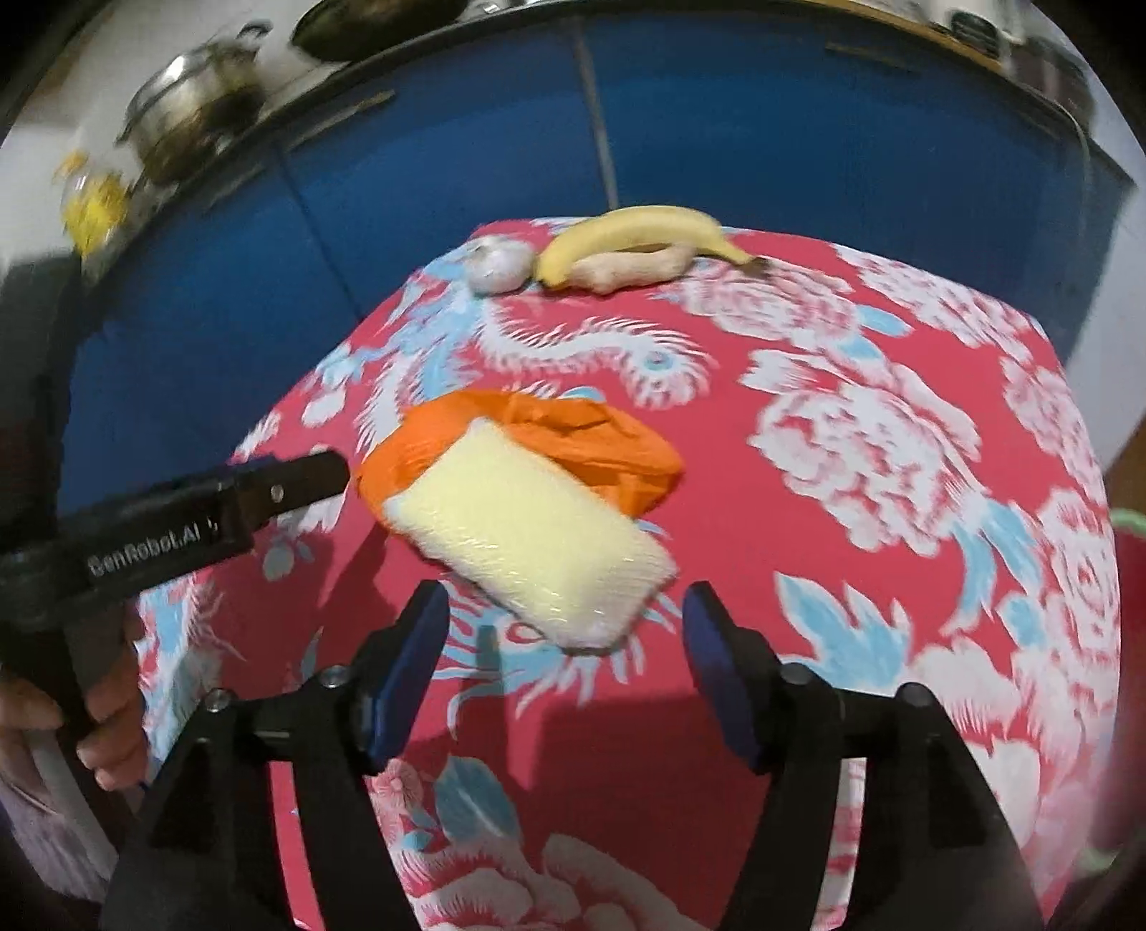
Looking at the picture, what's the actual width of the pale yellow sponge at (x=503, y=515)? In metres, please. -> 0.048 m
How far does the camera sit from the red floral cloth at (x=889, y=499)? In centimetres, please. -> 14.7 cm
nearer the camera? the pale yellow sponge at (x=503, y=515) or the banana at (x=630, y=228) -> the pale yellow sponge
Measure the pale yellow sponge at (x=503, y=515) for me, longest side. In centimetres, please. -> 8.5 cm
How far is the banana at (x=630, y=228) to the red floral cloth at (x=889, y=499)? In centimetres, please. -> 24.9 cm
